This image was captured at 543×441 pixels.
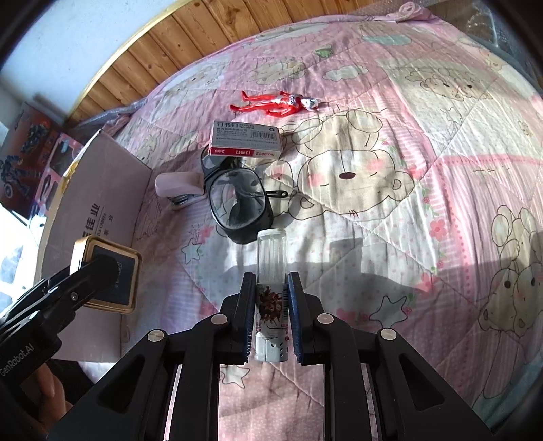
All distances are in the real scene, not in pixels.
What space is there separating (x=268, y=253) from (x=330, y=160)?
107 mm

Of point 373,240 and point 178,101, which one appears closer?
point 373,240

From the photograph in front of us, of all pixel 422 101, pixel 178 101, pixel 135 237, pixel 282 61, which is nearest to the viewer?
pixel 422 101

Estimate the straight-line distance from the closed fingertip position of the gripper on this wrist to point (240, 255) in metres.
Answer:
0.057

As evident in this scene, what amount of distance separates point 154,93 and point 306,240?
2.312ft

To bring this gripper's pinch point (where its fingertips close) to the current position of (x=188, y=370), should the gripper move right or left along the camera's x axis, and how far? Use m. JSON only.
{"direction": "left", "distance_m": 0.026}

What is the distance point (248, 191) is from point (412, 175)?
154 millimetres

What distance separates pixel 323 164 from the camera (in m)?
0.181

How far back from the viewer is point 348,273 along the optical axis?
139mm

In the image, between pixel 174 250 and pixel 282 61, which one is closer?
pixel 174 250

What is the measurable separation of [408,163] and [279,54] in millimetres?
352

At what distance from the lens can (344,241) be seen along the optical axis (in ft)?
0.490

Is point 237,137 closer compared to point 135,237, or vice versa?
point 237,137

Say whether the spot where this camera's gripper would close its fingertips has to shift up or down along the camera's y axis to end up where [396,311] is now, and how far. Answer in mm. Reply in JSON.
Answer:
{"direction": "down", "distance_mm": 23}

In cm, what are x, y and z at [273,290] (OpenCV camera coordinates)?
(0.3, 3.8, 11.7)

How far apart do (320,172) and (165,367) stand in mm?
179

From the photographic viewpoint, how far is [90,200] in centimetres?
19.1

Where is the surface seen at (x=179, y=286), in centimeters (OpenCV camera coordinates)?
(-9.0, 6.2, 19.2)

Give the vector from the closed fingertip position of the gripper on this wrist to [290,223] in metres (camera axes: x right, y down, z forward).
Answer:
(0.017, -0.037, 0.043)

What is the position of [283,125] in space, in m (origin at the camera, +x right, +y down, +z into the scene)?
(0.017, -0.115, 0.222)

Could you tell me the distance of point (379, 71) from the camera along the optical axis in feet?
0.671

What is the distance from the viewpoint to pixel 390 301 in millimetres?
120

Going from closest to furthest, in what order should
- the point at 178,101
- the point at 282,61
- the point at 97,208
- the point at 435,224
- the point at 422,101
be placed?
the point at 435,224, the point at 422,101, the point at 97,208, the point at 282,61, the point at 178,101

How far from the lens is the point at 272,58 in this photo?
0.319 meters

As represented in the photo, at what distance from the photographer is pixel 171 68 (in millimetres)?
464

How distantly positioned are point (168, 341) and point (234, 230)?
4.56 inches

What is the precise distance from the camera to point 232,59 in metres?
0.395
